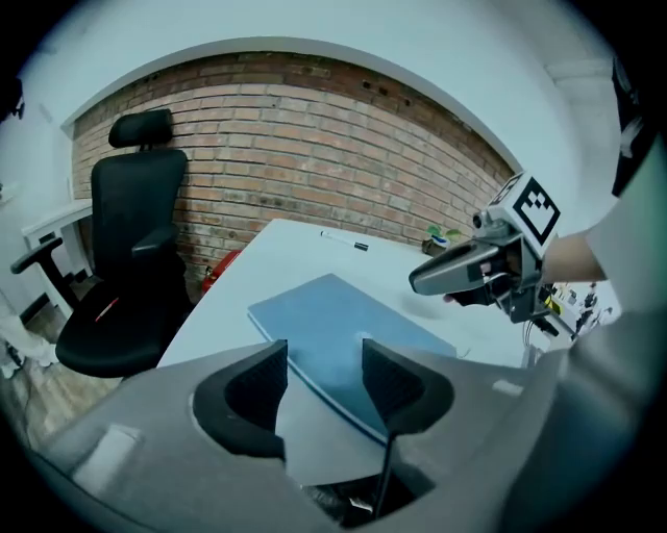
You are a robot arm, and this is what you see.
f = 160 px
The surface at x=447, y=260 and the surface at x=443, y=172: how much farther off is the second one in m? -> 0.44 metres.
Estimate how far the surface at x=371, y=257 lies from the surface at x=443, y=172 in the physical scene. Use m. -> 0.67 metres.
Say how much deeper the surface at x=363, y=288 sits than the surface at x=387, y=395. Use m. -> 0.19 metres.
Find which of the surface at x=371, y=257 and the surface at x=395, y=194 lies farther from the camera. -> The surface at x=395, y=194.
